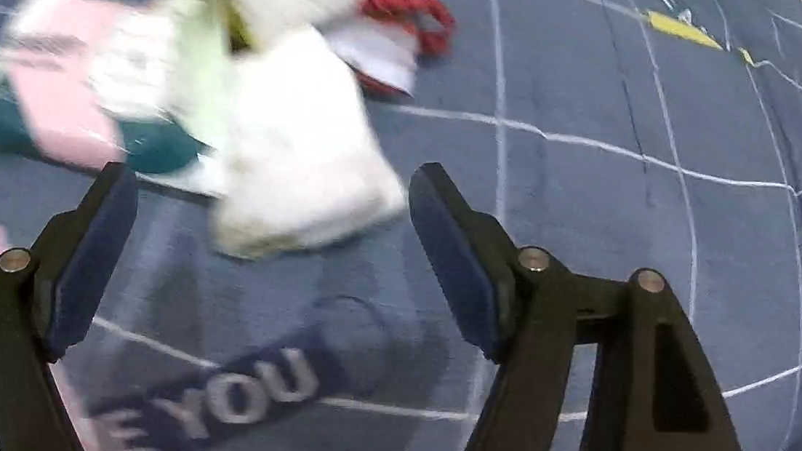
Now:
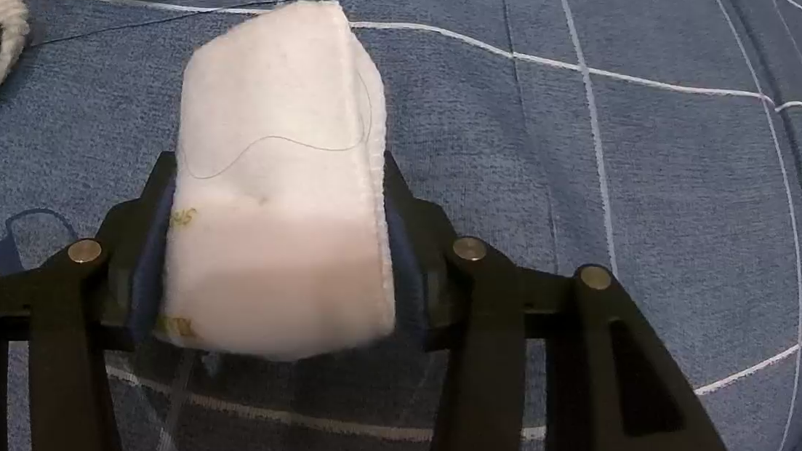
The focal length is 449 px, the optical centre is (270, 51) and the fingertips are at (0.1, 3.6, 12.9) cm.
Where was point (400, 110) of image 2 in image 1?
[579, 207]
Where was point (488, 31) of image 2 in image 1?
[625, 142]
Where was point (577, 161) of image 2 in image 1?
[676, 235]
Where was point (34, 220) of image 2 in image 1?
[338, 306]
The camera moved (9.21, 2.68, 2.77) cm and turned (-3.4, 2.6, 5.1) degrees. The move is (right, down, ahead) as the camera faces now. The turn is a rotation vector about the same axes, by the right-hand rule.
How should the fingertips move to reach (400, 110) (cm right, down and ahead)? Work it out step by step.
Same point in image 1: (579, 207)
Lens distortion: too large to triangulate
Depth ≈ 13.3 cm
Right of the camera ≈ 4.0 cm
Down from the camera ≈ 1.8 cm
From the fingertips = (right, down, depth) − fingertips = (4.0, 1.8, 13.3) − (0.1, 3.6, 12.9) = (3.9, -1.8, 0.4) cm
Would closing now pinch that exact spot? maybe
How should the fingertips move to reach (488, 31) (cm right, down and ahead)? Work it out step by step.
Same point in image 1: (625, 142)
Lens distortion: too large to triangulate
Depth ≈ 15.3 cm
Right of the camera ≈ 8.1 cm
Down from the camera ≈ -0.7 cm
From the fingertips = (right, down, depth) − fingertips = (8.1, -0.7, 15.3) − (0.1, 3.6, 12.9) = (8.0, -4.3, 2.4) cm
Would closing now pinch that exact spot? no
